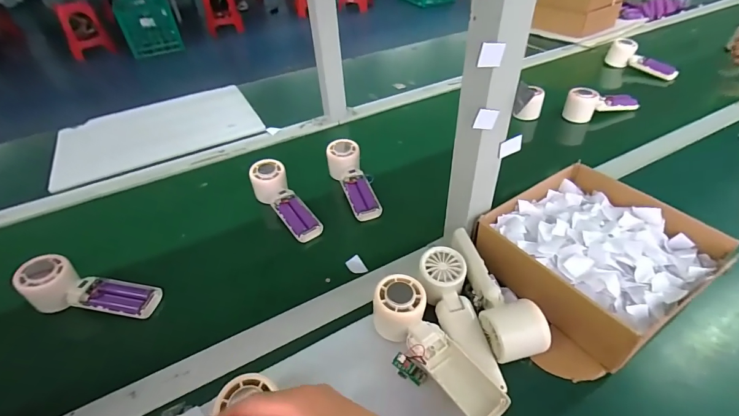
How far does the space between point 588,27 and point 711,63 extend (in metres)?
0.45

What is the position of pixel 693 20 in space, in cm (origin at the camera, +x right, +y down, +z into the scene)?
(101.4, -58.7, 116.2)

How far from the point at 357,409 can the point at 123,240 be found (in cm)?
64.7

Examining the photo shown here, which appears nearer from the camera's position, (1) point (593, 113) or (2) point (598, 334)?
(2) point (598, 334)

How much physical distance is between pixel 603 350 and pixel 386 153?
19.18 inches

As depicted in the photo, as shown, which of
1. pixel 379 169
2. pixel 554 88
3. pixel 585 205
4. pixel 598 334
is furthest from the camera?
pixel 554 88

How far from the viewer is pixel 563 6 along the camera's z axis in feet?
3.65

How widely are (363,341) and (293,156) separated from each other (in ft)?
1.72

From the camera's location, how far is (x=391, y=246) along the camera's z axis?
69.7cm

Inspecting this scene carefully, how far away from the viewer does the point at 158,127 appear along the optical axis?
0.95 metres

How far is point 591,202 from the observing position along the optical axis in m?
0.51

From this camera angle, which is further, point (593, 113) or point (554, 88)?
point (554, 88)

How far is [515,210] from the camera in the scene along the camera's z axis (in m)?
0.49

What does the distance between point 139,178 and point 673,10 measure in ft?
5.54

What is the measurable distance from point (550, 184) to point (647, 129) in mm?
1097

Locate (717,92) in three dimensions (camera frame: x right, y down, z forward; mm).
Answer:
(1111, -369, 1184)

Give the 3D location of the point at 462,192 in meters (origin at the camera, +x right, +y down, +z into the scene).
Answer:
(0.115, -0.019, 0.460)

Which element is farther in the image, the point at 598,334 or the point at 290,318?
the point at 290,318

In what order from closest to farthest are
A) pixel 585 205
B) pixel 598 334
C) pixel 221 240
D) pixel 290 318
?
1. pixel 598 334
2. pixel 290 318
3. pixel 585 205
4. pixel 221 240

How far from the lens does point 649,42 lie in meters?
1.25

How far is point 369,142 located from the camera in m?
0.78

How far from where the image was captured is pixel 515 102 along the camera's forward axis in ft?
1.27

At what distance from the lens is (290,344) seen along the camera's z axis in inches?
16.81
